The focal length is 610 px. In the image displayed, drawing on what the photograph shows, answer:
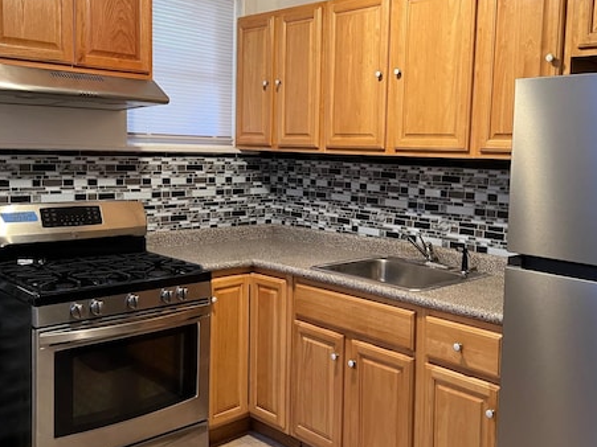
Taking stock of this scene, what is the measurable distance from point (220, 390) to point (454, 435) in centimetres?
119

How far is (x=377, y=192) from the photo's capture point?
314 cm

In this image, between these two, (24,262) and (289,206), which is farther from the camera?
(289,206)

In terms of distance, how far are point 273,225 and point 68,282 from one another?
61.0 inches

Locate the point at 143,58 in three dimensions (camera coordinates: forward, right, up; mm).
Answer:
(2720, -678, 726)

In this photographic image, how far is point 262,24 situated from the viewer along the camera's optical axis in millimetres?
3276

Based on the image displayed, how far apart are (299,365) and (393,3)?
5.47 ft

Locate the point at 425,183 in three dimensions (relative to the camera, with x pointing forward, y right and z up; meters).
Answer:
(2.91, 0.61, 0.20)

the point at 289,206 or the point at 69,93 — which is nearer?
the point at 69,93

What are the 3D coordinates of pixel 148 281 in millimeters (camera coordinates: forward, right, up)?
(2478, -587, -226)

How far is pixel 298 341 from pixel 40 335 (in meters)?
1.07

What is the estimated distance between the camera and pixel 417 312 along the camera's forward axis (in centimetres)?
228

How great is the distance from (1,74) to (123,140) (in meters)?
0.81

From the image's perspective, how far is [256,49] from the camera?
3.33m

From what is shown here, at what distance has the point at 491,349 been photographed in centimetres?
203

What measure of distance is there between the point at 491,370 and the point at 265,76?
1978 mm

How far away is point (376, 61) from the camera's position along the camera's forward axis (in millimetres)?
2716

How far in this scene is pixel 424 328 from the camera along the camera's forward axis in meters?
2.25

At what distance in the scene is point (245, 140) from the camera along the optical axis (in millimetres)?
3437

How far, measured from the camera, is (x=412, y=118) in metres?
2.58

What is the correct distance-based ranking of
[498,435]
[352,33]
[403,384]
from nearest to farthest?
[498,435] < [403,384] < [352,33]

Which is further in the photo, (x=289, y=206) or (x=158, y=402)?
(x=289, y=206)

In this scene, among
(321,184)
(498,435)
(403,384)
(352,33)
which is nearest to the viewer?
(498,435)
